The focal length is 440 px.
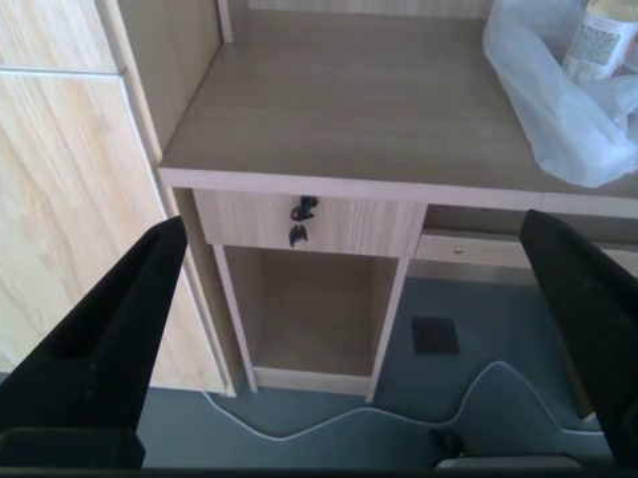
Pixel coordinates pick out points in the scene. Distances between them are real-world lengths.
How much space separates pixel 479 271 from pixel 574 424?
429 millimetres

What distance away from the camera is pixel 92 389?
0.260ft

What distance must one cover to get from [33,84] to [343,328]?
775 mm

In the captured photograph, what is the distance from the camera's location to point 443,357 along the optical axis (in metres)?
1.101

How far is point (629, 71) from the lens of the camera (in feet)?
1.856

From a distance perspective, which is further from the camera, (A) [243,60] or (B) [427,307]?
(B) [427,307]

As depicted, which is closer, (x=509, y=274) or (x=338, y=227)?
(x=338, y=227)

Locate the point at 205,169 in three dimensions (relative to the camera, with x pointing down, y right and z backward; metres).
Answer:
(-0.079, -0.131, -0.504)

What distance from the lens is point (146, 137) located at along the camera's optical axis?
0.489m

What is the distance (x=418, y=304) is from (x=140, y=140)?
2.969 feet

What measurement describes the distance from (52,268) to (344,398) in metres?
0.690

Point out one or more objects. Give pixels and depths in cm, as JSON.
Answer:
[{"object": "shopping bag", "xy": [564, 122], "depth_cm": 48.6}, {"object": "bottle", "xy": [600, 32], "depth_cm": 52.7}]

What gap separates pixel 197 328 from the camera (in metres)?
0.766

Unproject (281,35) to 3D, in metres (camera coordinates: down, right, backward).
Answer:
(-0.340, -0.063, -0.735)

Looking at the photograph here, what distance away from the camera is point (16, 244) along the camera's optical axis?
621 mm

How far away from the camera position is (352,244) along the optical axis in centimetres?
59.8

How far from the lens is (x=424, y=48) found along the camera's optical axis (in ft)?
2.338

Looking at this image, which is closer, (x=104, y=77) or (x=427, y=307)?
(x=104, y=77)
